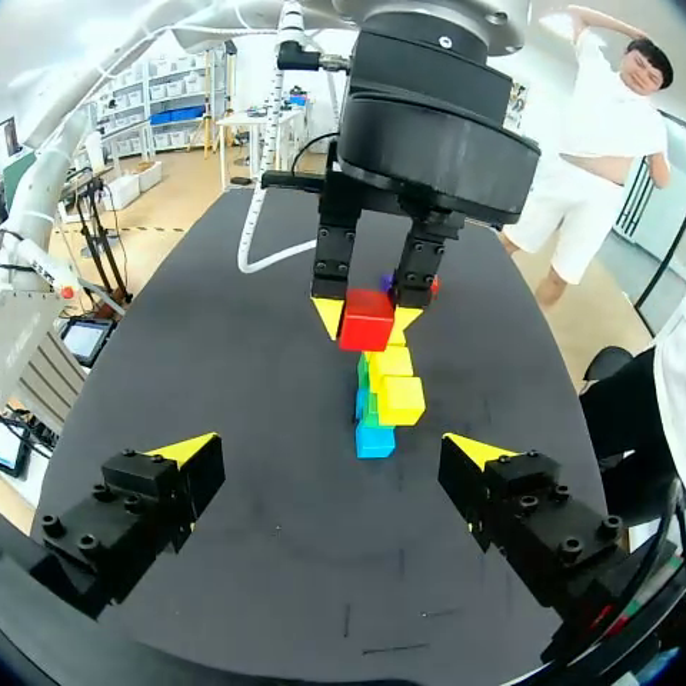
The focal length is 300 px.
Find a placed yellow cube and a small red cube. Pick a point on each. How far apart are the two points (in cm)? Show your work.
Placed yellow cube: at (400, 399), depth ≈ 22.2 cm
Small red cube: at (366, 327), depth ≈ 19.0 cm
Difference in the image plane ≈ 6.1 cm
Depth difference = 22.2 - 19.0 = 3.2 cm
Distance = √(difference in the image plane² + depth difference²) = √(6.1² + 3.2²) = 6.9 cm
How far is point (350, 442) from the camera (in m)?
0.283
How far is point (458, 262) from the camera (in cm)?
53.2
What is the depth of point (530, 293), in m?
0.500
